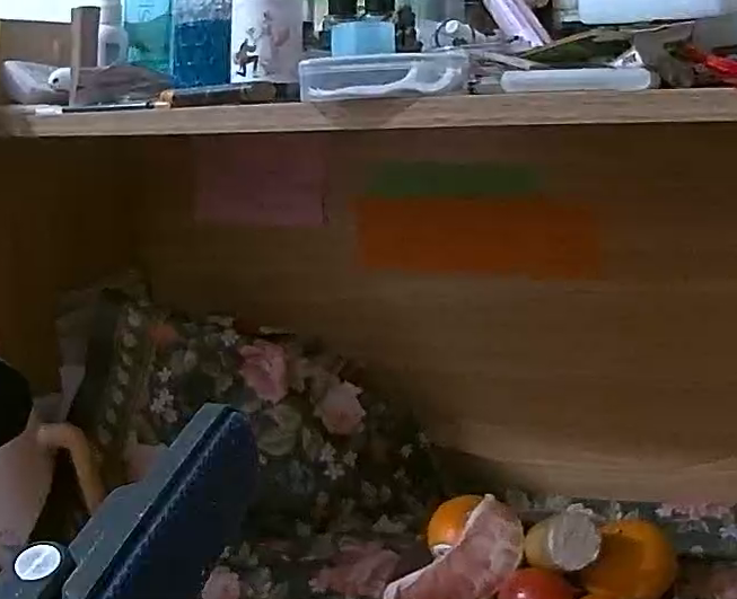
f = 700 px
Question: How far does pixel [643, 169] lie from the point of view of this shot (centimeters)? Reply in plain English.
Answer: From the viewpoint of this photo, pixel [643, 169] is 48.6 cm away.

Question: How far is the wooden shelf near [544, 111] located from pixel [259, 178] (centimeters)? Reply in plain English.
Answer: Between the wooden shelf near [544, 111] and pixel [259, 178], the distance is 37.8 cm.

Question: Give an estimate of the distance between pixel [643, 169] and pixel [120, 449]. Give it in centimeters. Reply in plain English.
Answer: The vector from pixel [643, 169] to pixel [120, 449] has a length of 48.1 cm.

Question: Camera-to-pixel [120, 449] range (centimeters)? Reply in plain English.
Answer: From the viewpoint of this photo, pixel [120, 449] is 55.8 cm away.

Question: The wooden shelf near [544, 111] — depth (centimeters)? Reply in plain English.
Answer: In camera coordinates, the wooden shelf near [544, 111] has a depth of 30.2 cm.

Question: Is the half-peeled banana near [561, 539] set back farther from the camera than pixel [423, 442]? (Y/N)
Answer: N

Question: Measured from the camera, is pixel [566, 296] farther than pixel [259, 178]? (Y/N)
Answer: N

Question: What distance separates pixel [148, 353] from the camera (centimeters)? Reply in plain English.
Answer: Along the camera's viewing axis, pixel [148, 353] is 55.3 cm out.

